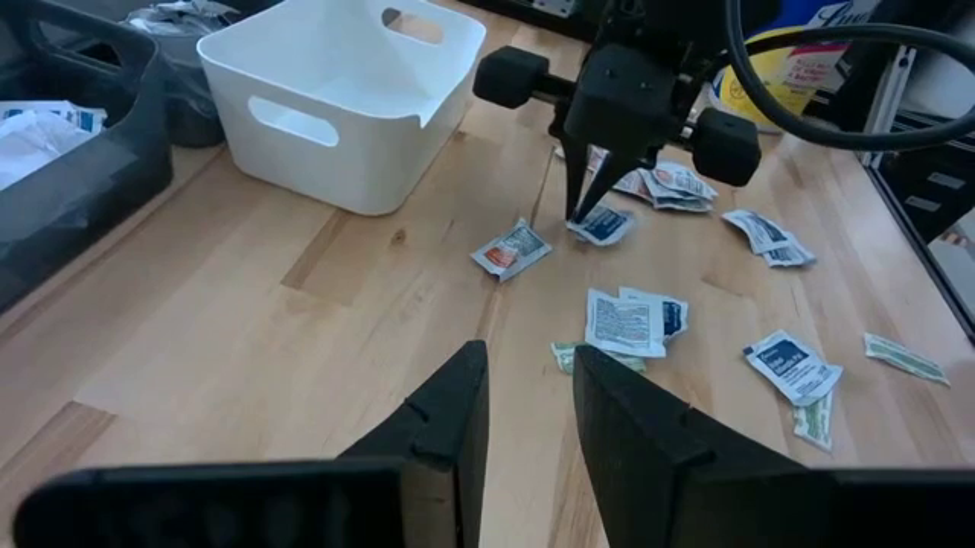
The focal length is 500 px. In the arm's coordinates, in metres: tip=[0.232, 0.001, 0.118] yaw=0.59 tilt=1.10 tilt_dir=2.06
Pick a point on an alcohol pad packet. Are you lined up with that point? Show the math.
Alcohol pad packet: pixel (605, 227)
Spot straight below the gripper: below the picture
Offset right in the picture ≈ 0.114 m
Offset up in the picture ≈ 0.242 m
Picture right, in the arm's axes = (cos(yaw), sin(yaw)) = (cos(0.59), sin(0.59)) = (0.831, 0.556)
Picture up, in the arm's axes = (-sin(yaw), cos(yaw)) = (-0.556, 0.831)
Move = offset right * picture right + offset up * picture up = 0.114 * (0.831, 0.556) + 0.242 * (-0.556, 0.831) = (-0.040, 0.264) m
New position = tip + move = (0.232, 0.001) + (-0.040, 0.264) = (0.192, 0.265) m
Distance to move = sqrt((-0.040)^2 + 0.264^2) = 0.267 m
Lined up (within 0.02 m)? 0.267 >= 0.02, so no
